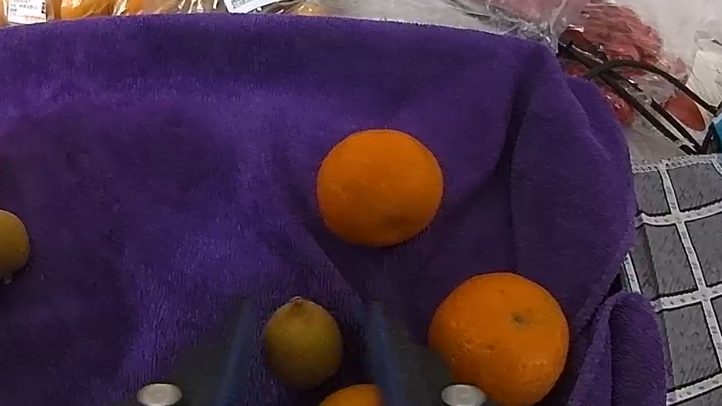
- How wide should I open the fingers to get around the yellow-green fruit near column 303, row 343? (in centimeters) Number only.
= 2.4
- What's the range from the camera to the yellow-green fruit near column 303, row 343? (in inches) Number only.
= 4.7
